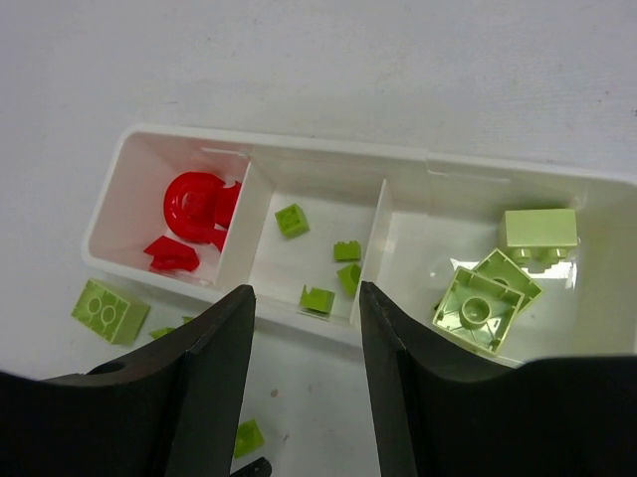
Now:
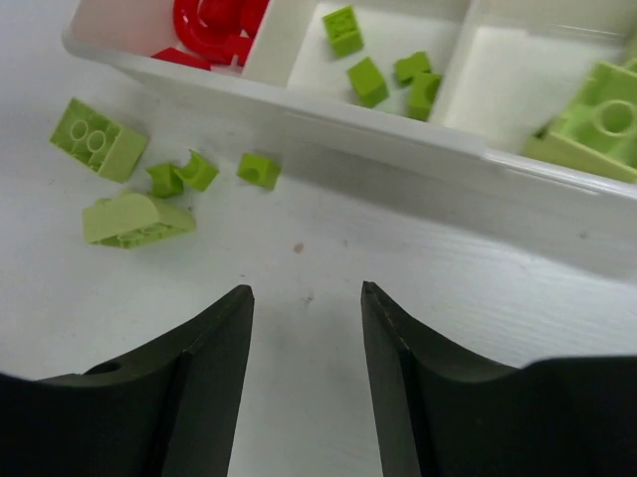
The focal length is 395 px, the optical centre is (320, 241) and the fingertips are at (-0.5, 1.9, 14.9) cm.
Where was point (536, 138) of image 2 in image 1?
[434, 309]
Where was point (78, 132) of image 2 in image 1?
[93, 307]
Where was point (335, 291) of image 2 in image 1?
[307, 429]
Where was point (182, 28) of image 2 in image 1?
[171, 220]
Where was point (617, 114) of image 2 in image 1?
[476, 307]
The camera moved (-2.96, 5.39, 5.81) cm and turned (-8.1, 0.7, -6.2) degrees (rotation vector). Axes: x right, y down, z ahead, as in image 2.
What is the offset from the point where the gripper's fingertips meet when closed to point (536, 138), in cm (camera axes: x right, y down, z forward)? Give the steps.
In image 1: (434, 309)
Lens distortion: small
Corrected for the turn = (434, 309) rotated by (8.1, -0.7, 6.2) degrees = (422, 264)
Disparity in y = 264 − 138 = 126 px
Pixels from centre = 264 − 241 = 23 px
Depth = (focal length × move down − pixels from centre × move ahead) / disparity = (395 × 5.39 − 23 × 5.81) / 126 = (2129.05 − 133.63) / 126 = 1995.42 / 126 = 15.8 cm
Right of the camera = (x − centre x) × depth / focal length = (536 − 320) × 15.8 / 395 = 8.6 cm
Down from the camera = (y − centre y) × depth / focal length = (138 − 241) × 15.8 / 395 = -4.1 cm
From the fingertips = (right, down, depth) − fingertips = (8.6, -4.1, 15.8) − (-0.5, 1.9, 14.9) = (9.1, -6.0, 0.9) cm
Between the fingers? no
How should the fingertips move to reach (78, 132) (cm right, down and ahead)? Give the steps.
In image 1: (93, 307)
Lens distortion: small
Corrected for the turn = (93, 307) rotated by (8.1, -0.7, 6.2) degrees = (86, 226)
Disparity in y = 226 − 132 = 94 px
Pixels from centre = 226 − 241 = -15 px
Depth = (focal length × move down − pixels from centre × move ahead) / disparity = (395 × 5.39 − (-15) × 5.81) / 94 = (2129.05 − (-87.15)) / 94 = 2216.2 / 94 = 23.6 cm
Right of the camera ≈ -14.7 cm
Down from the camera ≈ -6.6 cm
From the fingertips = (right, down, depth) − fingertips = (-14.7, -6.6, 23.6) − (-0.5, 1.9, 14.9) = (-14.2, -8.5, 8.7) cm
Between the fingers? no
